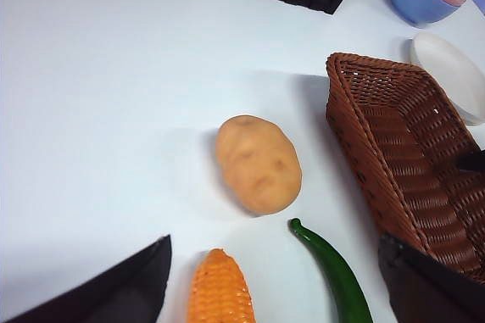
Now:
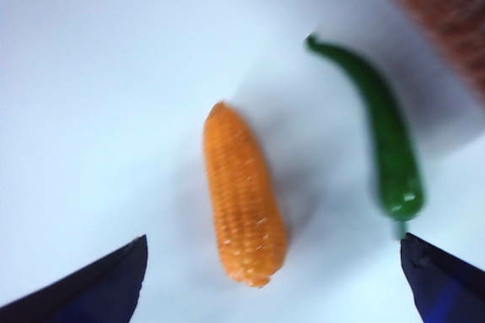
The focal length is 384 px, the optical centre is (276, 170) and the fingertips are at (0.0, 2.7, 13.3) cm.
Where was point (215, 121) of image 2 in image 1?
[214, 263]
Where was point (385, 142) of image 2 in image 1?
out of view
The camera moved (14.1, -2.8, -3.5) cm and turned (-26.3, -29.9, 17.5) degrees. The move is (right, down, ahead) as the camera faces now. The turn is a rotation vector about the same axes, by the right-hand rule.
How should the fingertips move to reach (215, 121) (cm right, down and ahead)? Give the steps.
Match in image 1: (214, 263)
Lens distortion: small
Without the rotation = (214, 263) rotated by (26.3, 29.9, -17.5) degrees = (426, 64)
Disparity in x = 426 - 215 = 211 px
Pixels from centre = 426 - 276 = 150 px
Depth = (focal length · move right - pixels from centre · move ahead) / disparity = (384 · 14.1 - 150 · (-3.5)) / 211 = (5414.4 - (-525)) / 211 = 5939.4 / 211 = 28.1 cm
Right of the camera = (x - centre x) · depth / focal length = (215 - 276) · 28.1 / 384 = -4.5 cm
Down from the camera = (y - centre y) · depth / focal length = (121 - 170) · 28.1 / 384 = -3.6 cm
Offset = (right, down, depth) - fingertips = (-4.5, -3.6, 28.1) - (0.0, 2.7, 13.3) = (-4.5, -6.3, 14.8) cm
If I closed now, would that point be between the fingertips? no
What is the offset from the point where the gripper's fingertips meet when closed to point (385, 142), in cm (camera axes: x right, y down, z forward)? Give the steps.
Match in image 1: out of view, so can't triangulate
Depth ≈ 26.9 cm
Right of the camera = (x - centre x) · depth / focal length = (385 - 276) · 26.9 / 384 = 7.6 cm
Down from the camera = (y - centre y) · depth / focal length = (142 - 170) · 26.9 / 384 = -2.0 cm
Offset = (right, down, depth) - fingertips = (7.6, -2.0, 26.9) - (0.0, 2.7, 13.3) = (7.6, -4.7, 13.6) cm
If I closed now, would that point be between the fingertips? no
